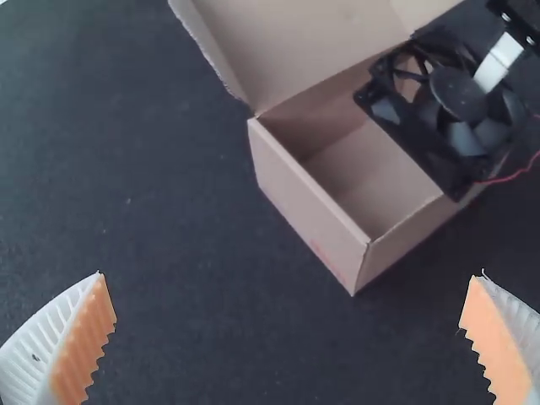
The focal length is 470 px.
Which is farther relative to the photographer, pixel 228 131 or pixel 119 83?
pixel 119 83

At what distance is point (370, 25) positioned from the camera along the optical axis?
0.353 m

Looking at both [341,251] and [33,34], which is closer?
[341,251]

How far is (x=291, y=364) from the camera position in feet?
1.063

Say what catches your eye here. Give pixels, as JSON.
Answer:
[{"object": "thin red wire", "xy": [510, 177]}]

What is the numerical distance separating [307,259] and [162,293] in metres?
0.119

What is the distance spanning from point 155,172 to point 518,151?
35.6cm

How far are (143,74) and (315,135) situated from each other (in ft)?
0.728

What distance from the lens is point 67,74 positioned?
19.29 inches

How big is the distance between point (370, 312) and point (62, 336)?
0.278 m

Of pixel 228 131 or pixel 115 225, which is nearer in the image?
pixel 115 225

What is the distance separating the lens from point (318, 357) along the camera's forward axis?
12.86 inches

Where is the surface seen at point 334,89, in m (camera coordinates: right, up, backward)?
(0.035, 0.098, -0.362)

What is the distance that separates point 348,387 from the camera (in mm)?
314

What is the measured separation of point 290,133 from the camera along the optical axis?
14.58 inches

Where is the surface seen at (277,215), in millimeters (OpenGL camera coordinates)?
(-11, -4, -387)

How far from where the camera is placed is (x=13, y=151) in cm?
43.2

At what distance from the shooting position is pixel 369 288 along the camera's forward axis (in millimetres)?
353
